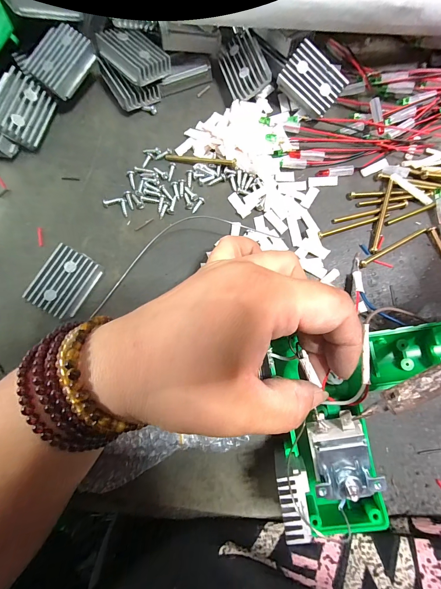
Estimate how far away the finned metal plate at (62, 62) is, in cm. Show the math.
Endpoints: (81, 33), (43, 85)
Physical span ≈ 4.9 cm
Apparent span = √((81 - 43)² + (85 - 33)²) = 64 px
Focal length ≈ 270 px
Depth = focal length × physical span / apparent span = 270 × 4.9 / 64 = 20.7 cm
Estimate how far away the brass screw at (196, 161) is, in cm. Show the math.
Endpoints: (165, 158), (236, 164)
Physical span ≈ 5.5 cm
Apparent span = √((236 - 165)² + (164 - 158)²) = 71 px
Depth = focal length × physical span / apparent span = 270 × 5.5 / 71 = 20.9 cm
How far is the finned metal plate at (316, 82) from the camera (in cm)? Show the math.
Endpoints: (288, 59), (335, 102)
Physical span ≈ 4.8 cm
Apparent span = √((335 - 288)² + (102 - 59)²) = 64 px
Depth = focal length × physical span / apparent span = 270 × 4.8 / 64 = 20.2 cm
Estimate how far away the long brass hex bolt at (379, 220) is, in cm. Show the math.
Endpoints: (389, 178), (372, 253)
Physical span ≈ 5.7 cm
Apparent span = √((389 - 372)² + (253 - 178)²) = 77 px
Depth = focal length × physical span / apparent span = 270 × 5.7 / 77 = 20.0 cm
